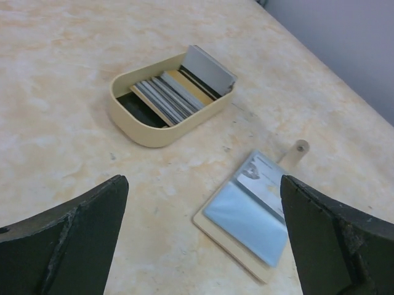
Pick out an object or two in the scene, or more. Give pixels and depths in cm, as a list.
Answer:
- card holder [147, 132]: 30.5 cm

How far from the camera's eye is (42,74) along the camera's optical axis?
13.79 inches

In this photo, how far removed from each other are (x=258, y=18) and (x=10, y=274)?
30.71 inches

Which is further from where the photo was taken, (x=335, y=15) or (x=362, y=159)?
(x=335, y=15)

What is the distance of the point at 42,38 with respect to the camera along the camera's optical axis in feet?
1.281

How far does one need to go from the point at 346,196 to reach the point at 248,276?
22.2 centimetres

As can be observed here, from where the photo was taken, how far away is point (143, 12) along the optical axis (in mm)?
527

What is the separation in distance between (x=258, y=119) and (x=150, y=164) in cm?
21.2

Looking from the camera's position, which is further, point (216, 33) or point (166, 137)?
point (216, 33)

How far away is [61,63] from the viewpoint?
37.3cm

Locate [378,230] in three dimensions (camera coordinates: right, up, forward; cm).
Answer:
(5.2, -2.4, 7.4)

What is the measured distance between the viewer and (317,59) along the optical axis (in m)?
0.672

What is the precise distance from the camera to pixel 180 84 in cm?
38.2

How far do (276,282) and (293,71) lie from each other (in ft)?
1.497

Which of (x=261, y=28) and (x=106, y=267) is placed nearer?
(x=106, y=267)

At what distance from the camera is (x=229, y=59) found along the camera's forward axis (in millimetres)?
529

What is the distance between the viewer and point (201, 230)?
0.291m

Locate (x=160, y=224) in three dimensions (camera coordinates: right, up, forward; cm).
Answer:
(-3.9, -8.1, 28.1)
